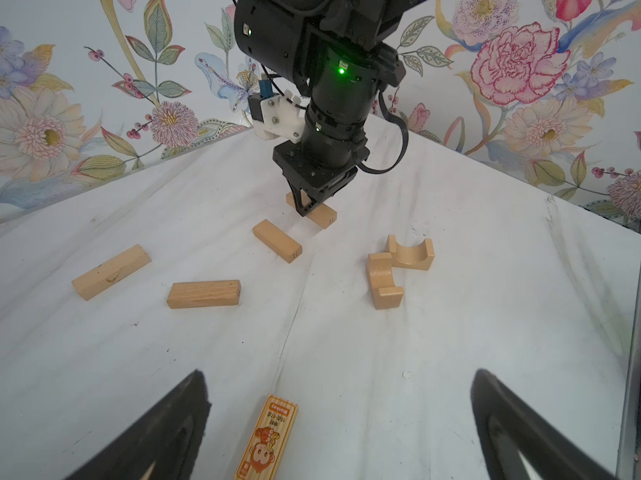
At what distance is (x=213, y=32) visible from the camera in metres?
0.530

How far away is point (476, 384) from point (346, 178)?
0.809 feet

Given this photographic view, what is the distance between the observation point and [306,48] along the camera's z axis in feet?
0.714

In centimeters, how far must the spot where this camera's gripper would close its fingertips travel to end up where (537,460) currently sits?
5.6

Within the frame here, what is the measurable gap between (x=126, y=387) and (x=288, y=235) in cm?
23.4

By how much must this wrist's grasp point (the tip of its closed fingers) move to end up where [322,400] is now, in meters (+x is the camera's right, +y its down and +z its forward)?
(-0.003, 0.096, 0.169)

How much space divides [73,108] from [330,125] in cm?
45.7

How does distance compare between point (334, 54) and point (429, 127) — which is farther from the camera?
point (429, 127)

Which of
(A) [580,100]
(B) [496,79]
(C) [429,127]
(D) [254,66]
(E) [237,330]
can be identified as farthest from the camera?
(C) [429,127]

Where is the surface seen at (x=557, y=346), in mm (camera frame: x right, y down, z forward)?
(273, 115, 293)

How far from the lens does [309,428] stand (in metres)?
0.250

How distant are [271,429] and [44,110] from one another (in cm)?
53.3

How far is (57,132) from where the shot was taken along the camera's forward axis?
452 millimetres

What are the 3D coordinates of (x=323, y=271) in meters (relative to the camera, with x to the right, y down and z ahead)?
(0.006, 0.039, 0.362)

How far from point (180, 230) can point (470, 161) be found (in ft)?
1.808

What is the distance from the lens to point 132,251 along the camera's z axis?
36.7cm

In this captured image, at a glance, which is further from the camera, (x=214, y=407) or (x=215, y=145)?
(x=215, y=145)

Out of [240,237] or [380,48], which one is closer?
[380,48]

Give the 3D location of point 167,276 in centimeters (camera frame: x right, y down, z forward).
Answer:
(-19.2, 4.3, 36.0)

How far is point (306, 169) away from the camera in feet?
0.925

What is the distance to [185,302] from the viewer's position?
322 millimetres

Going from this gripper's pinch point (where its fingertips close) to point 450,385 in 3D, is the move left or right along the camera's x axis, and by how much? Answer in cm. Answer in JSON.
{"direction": "right", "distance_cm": 12.7}

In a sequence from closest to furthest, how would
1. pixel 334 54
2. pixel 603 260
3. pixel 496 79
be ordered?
pixel 334 54 < pixel 603 260 < pixel 496 79

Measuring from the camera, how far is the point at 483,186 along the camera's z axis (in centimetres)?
48.8

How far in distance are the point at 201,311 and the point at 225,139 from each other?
1.242 feet

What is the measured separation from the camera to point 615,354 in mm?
285

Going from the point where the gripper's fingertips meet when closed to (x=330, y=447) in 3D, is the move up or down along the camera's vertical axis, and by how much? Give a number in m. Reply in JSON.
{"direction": "down", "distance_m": 0.121}
